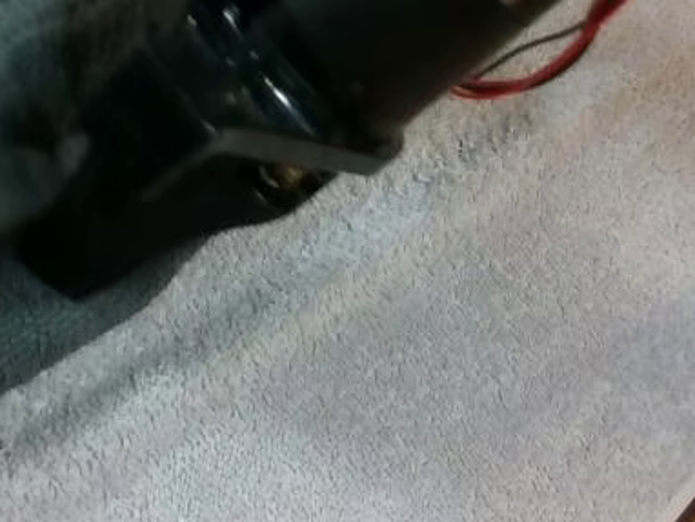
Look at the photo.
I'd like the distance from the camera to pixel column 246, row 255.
around 12 in
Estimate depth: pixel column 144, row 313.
around 11 in
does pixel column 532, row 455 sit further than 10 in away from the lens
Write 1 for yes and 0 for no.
1
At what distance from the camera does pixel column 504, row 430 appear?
around 13 in
